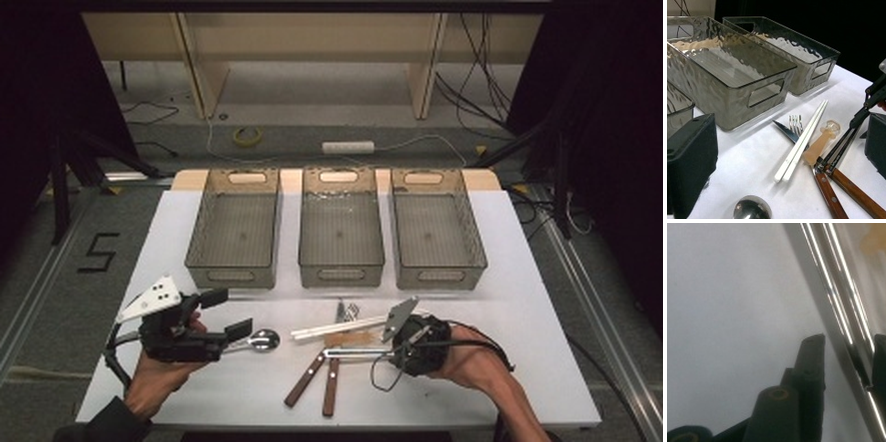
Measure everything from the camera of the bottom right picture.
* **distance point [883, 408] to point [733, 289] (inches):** 3.4
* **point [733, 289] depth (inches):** 5.0
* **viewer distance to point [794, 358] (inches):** 4.8
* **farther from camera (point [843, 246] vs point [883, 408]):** point [843, 246]
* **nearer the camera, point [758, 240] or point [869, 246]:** point [869, 246]
